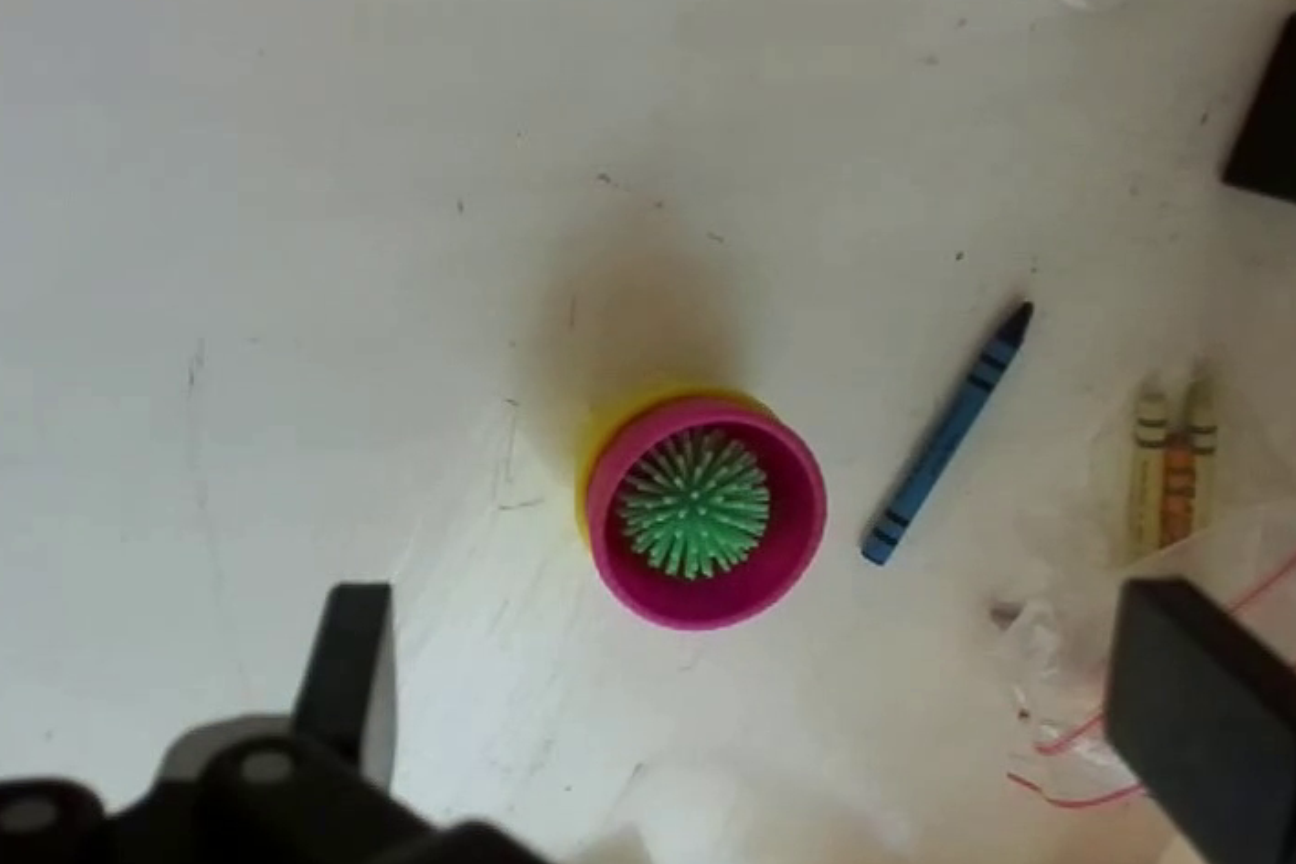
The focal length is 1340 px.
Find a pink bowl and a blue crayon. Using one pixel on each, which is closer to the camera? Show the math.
Pink bowl: pixel (794, 517), depth ≈ 33.6 cm
Blue crayon: pixel (949, 433), depth ≈ 38.5 cm
Depths: 33.6 < 38.5
Closer to the camera: pink bowl
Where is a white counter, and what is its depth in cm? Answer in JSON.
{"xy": [209, 240], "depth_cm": 33.7}
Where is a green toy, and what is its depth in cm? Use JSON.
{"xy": [695, 505], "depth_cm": 33.4}
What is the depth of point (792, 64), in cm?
34.5
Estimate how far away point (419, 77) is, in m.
0.331
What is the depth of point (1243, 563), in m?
0.416
